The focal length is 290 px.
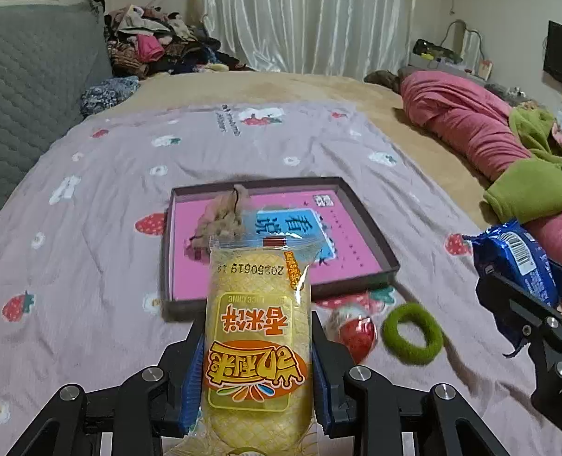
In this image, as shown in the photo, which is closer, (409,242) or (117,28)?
(409,242)

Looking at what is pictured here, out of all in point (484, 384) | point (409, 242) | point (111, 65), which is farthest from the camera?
point (111, 65)

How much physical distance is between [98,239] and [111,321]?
0.530ft

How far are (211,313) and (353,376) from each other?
0.181 feet

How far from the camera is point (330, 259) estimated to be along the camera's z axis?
403 mm

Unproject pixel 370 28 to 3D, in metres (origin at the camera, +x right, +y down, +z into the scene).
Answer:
(0.948, -2.053, 2.306)

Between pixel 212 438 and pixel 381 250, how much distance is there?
377 mm

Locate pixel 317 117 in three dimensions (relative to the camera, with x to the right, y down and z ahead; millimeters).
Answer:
(116, -342, 837)

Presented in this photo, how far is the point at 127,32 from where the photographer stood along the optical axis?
129.5 centimetres

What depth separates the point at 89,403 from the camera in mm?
58

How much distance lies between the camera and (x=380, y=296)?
14.40 inches

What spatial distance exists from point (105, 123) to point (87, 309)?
69.8 cm

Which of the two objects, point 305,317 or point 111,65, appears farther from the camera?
point 111,65

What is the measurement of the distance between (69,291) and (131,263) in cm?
10.2

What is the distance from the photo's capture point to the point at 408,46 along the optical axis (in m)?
2.501

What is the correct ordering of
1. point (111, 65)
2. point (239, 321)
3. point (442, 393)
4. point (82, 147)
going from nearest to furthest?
point (442, 393) < point (239, 321) < point (82, 147) < point (111, 65)

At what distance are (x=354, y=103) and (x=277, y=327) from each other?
114.5 centimetres

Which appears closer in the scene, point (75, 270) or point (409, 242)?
point (75, 270)

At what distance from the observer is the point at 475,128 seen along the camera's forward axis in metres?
0.703

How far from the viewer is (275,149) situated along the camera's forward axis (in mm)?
634

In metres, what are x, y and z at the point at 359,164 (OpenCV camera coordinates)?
(0.176, -0.144, 0.618)

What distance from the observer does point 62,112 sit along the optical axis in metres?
0.776

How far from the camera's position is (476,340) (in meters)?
0.296
